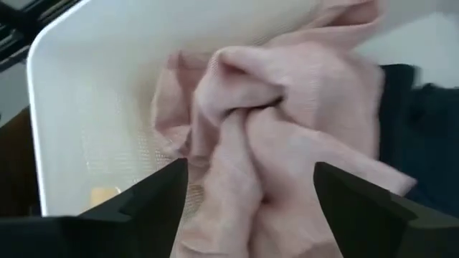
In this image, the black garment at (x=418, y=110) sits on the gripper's right.
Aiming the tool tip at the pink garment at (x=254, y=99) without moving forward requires 7 millimeters right and 16 millimeters up.
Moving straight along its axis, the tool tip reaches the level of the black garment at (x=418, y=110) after 107 millimeters.
